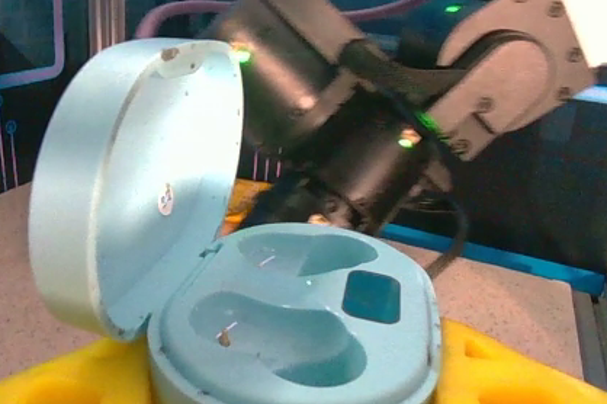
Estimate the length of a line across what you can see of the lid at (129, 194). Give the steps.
Real size ≈ 3.8 cm
Opposite edges: (95, 331), (168, 39)
Size in pixels = sqrt((168 - 95)^2 + (331 - 39)^2) = 301 px
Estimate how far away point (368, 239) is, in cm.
10.0
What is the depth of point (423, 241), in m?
0.733
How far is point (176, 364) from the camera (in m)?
0.069
